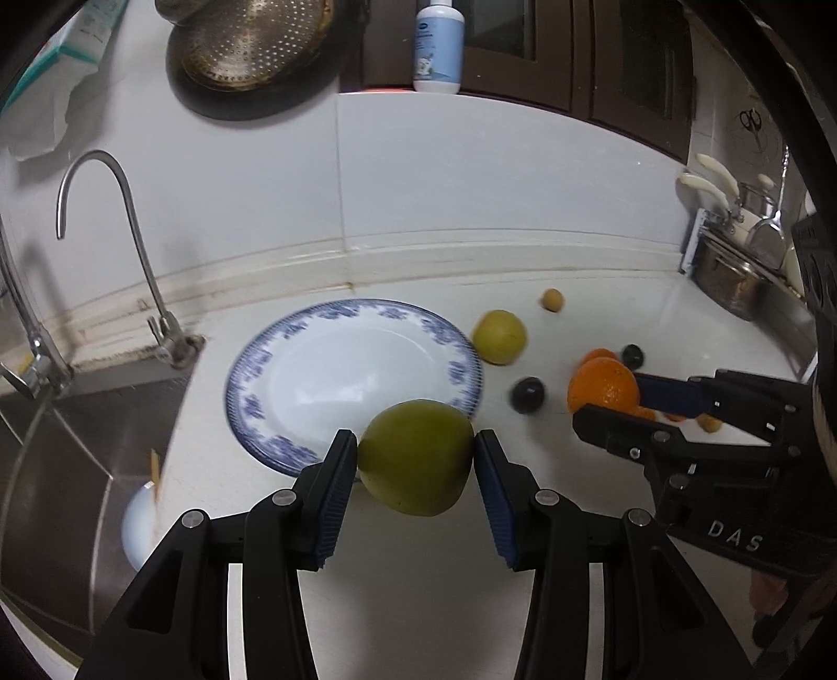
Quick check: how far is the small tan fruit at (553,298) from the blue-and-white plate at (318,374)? 27.5 cm
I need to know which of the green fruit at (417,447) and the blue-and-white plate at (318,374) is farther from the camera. the blue-and-white plate
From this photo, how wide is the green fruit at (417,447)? 4.0 cm
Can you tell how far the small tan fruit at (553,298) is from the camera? 35.3 cm
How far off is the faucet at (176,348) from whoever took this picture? 28.5 cm
